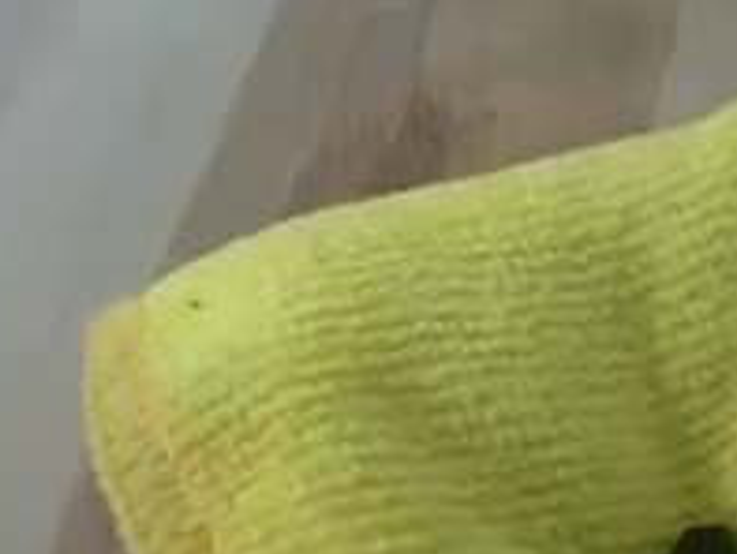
1. How far away does the point at (x=117, y=372) sit from the point where this was shot? Report lengths in inches. Format: JSON
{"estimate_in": 4.1}
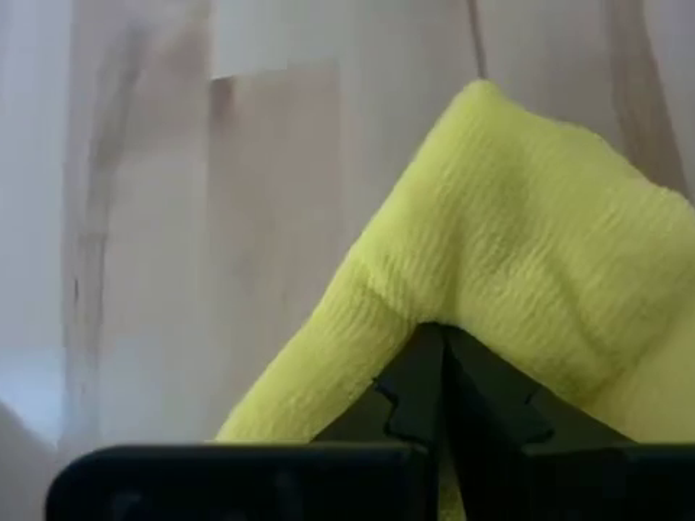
2. How far away does the point at (x=584, y=126) sit from the point where this was shot? Report lengths in inches. Format: JSON
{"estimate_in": 3.8}
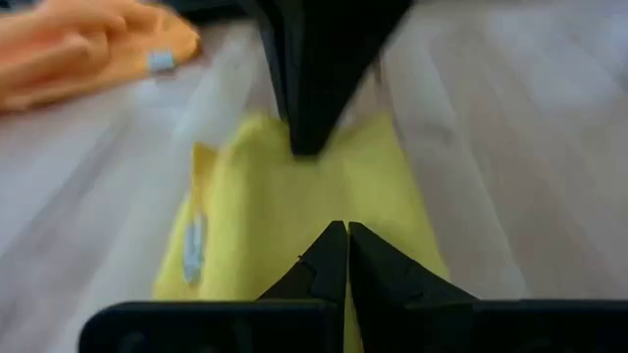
3. How far away does the point at (x=216, y=134) sit from the point where this was shot? Report lengths in inches. Format: JSON
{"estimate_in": 7.7}
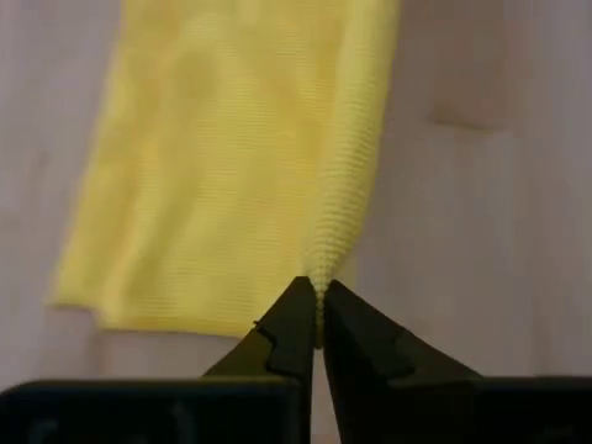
4. How far away does the point at (x=114, y=151) sit from the point where this was shot? Report lengths in inches. Format: JSON
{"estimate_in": 7.4}
